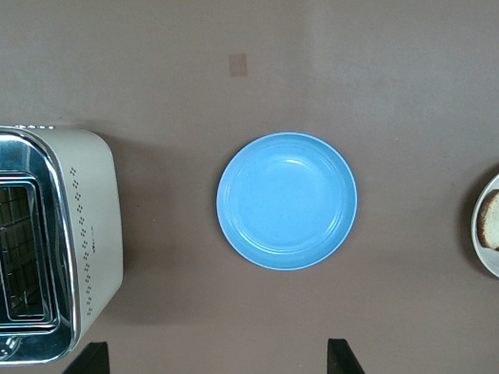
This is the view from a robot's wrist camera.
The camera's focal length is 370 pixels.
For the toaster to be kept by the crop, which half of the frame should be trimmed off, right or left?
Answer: Right.
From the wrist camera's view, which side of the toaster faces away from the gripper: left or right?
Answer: Left.
